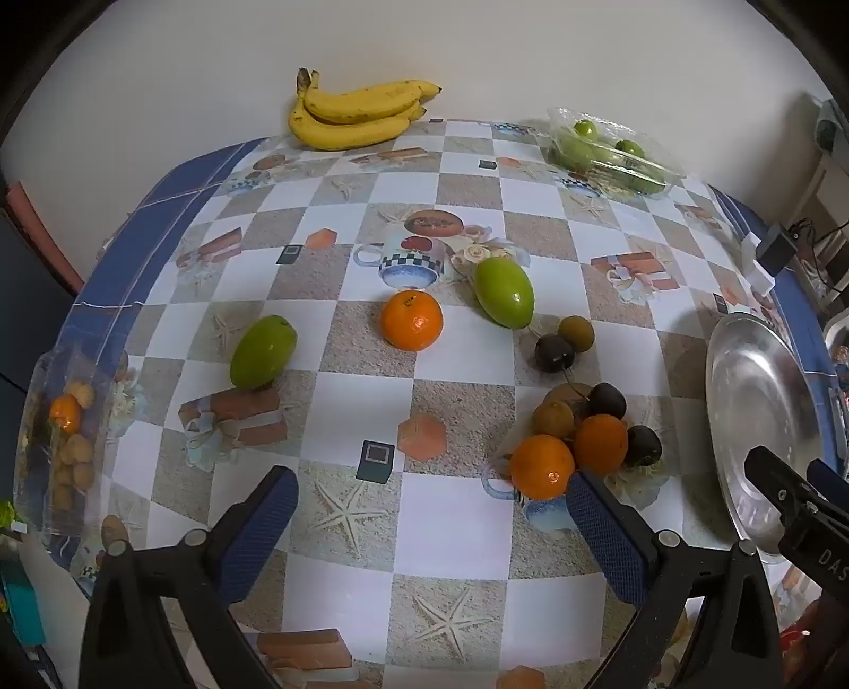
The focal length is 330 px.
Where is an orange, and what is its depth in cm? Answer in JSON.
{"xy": [411, 317], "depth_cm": 19.4}
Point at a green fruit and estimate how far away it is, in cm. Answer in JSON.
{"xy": [266, 345], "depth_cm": 18.9}
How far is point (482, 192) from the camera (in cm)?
29.4
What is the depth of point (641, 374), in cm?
20.9
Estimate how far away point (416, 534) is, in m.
0.169
